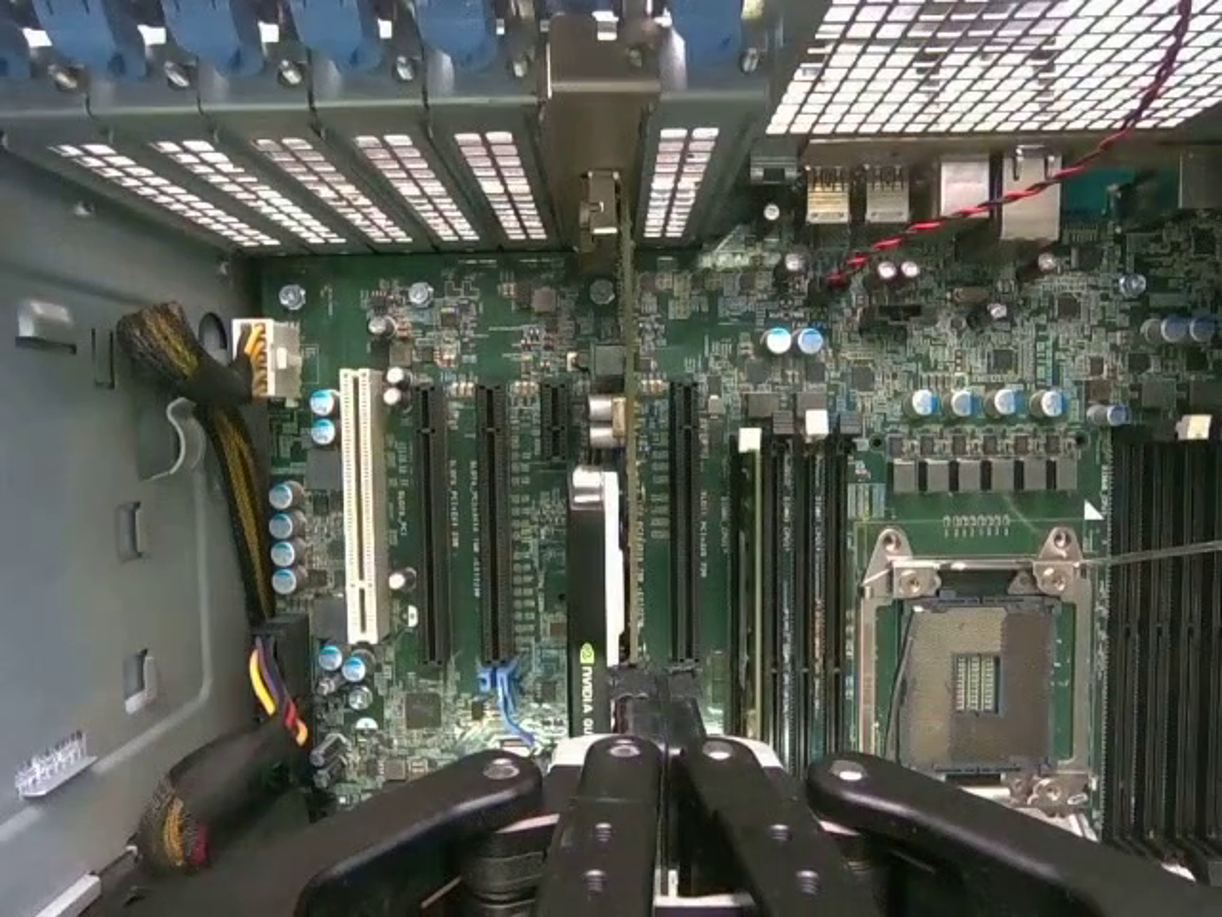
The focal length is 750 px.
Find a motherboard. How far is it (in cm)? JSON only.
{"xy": [850, 482], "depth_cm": 24.2}
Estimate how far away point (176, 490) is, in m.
0.207
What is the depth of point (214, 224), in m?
0.201
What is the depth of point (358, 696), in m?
0.246
